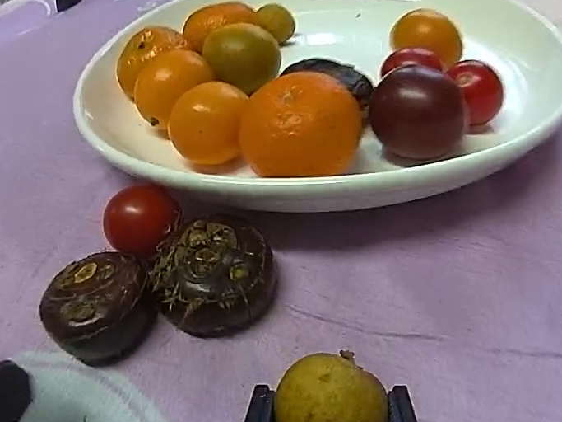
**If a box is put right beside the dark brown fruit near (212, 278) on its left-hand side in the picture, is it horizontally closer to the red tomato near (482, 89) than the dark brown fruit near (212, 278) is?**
no

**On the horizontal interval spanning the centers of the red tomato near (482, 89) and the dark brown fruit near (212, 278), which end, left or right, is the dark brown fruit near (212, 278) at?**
left

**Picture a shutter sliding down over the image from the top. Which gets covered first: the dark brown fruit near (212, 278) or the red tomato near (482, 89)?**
the red tomato

